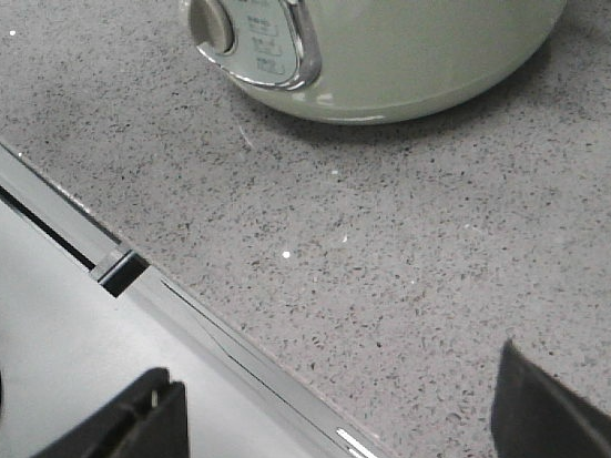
how far left right up down to get on the large round cream-white cooker pot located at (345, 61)
Tell me briefly.
Answer: Just 0.6 cm to the right and 6.4 cm up.
Given the gripper's current pointing direction, how far ahead of the fingertips is the large round cream-white cooker pot? Tell me briefly.
Answer: Something like 20.8 cm.
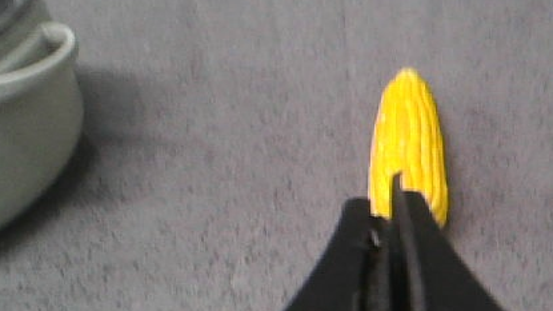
Given the gripper's current pointing direction, how far ahead of the fingertips is the large round cream-white cooker pot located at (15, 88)? Tell me briefly.
Answer: Something like 25.0 cm.
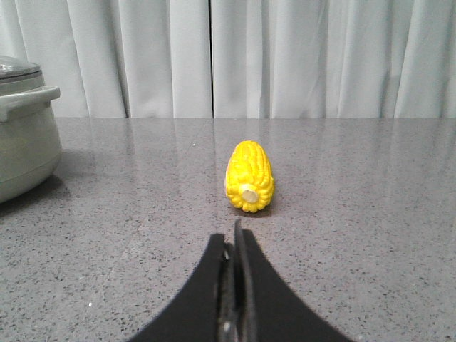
Given the gripper's current pointing direction, how far ahead of the fingertips is the large round cream-white cooker pot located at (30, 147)? Tell me briefly.
Answer: Something like 27.0 cm.
